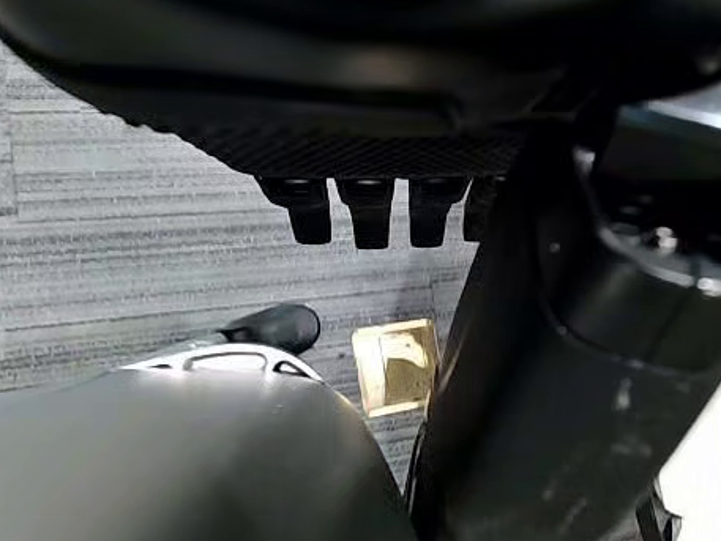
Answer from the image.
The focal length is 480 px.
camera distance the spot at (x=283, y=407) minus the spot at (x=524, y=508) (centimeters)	5.0
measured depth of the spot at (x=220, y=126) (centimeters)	7.2
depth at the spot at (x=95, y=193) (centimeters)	60.5
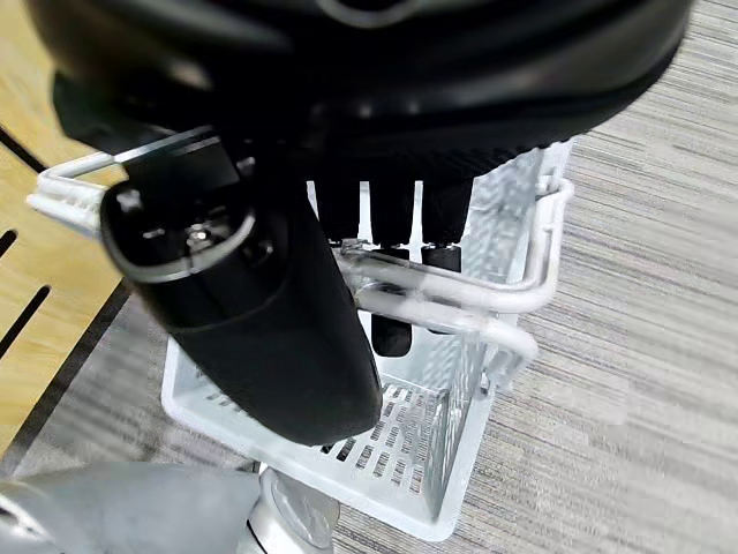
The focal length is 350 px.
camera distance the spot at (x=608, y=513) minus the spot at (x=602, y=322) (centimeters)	-12.3
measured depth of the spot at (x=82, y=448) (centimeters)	61.6
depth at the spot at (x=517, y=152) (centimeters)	6.3
